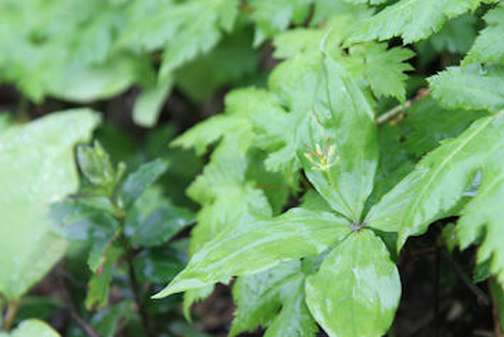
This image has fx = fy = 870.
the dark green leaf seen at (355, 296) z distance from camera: 0.39 metres
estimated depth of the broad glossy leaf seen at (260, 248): 0.40 metres
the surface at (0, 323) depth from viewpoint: 0.54 metres
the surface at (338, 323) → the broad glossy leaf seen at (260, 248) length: 0.05 metres
